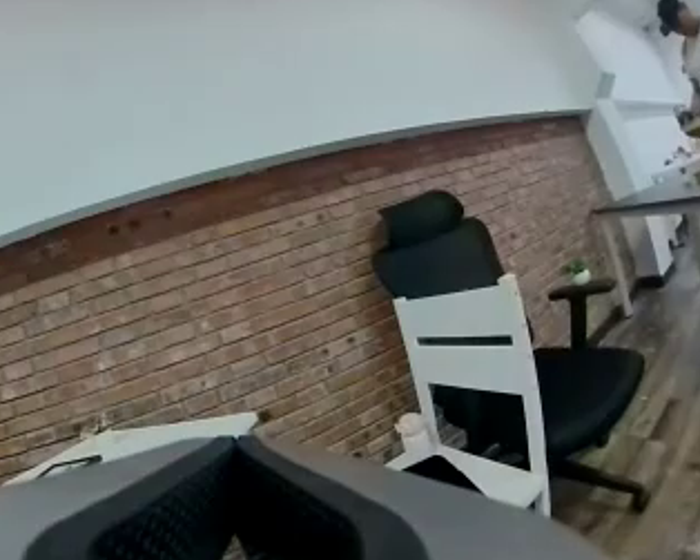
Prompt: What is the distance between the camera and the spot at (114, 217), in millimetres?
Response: 902 mm

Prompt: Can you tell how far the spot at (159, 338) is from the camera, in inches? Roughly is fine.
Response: 36 in

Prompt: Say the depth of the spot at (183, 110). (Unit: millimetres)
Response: 930 mm

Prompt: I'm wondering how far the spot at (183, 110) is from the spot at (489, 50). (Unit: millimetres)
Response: 1754 mm

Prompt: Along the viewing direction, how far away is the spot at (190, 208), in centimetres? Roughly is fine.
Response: 103 cm

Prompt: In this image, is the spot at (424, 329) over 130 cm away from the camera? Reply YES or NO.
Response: NO

